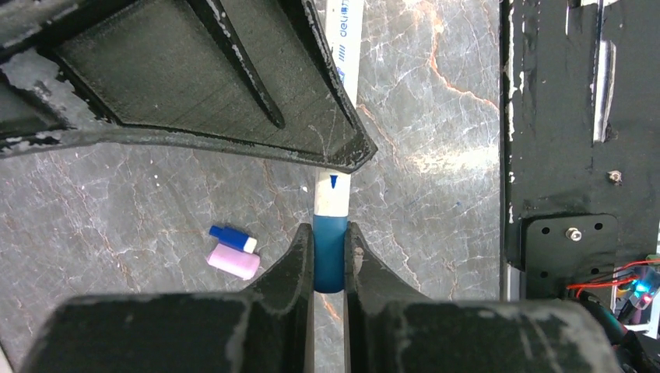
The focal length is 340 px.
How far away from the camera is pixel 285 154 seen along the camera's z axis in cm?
10.6

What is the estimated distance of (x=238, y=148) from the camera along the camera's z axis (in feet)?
0.314

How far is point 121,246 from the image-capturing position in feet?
1.033

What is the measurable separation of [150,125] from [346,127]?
60 mm

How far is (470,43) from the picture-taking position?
0.810ft

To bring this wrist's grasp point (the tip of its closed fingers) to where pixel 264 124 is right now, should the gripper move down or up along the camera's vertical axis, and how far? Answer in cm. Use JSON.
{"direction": "up", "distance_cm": 3.7}

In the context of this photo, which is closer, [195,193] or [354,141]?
[354,141]

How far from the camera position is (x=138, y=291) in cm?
32.7

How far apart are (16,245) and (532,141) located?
47.6 cm

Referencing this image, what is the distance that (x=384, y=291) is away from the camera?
0.252ft

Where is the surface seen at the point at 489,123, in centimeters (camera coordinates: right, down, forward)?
(12.0, -5.0, 26.1)

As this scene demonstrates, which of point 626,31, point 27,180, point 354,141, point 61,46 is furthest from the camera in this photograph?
point 27,180

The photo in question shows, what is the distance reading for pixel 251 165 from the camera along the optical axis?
284mm

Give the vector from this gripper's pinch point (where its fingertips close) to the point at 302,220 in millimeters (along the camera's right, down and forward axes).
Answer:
(-27, 10, 145)

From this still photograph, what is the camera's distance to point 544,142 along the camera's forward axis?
0.260 meters

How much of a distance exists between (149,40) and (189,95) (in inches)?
0.59

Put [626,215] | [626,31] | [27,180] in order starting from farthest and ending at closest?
[27,180] → [626,215] → [626,31]

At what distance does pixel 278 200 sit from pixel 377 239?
0.305ft

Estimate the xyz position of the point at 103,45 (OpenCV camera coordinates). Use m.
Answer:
(-0.052, -0.032, 0.075)

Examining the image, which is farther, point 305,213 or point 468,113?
point 305,213

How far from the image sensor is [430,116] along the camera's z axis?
26.3 cm

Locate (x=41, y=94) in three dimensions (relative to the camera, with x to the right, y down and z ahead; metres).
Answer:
(-0.057, -0.018, 0.065)

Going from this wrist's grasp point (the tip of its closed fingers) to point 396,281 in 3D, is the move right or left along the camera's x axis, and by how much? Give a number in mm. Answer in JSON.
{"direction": "right", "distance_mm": 17}

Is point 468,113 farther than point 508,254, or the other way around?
point 508,254

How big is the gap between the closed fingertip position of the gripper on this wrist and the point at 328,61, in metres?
0.074

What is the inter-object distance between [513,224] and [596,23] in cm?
15.8
